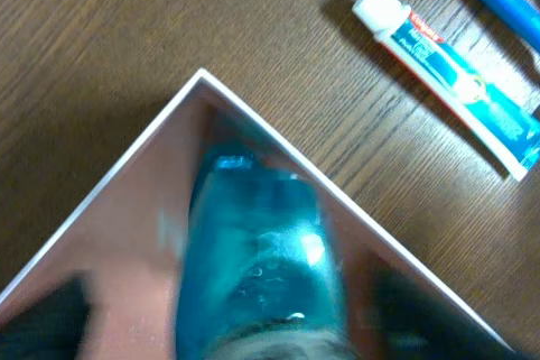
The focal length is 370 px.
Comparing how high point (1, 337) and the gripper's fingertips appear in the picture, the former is lower.
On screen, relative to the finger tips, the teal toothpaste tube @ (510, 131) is higher.
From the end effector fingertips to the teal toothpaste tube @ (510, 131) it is 20 cm.
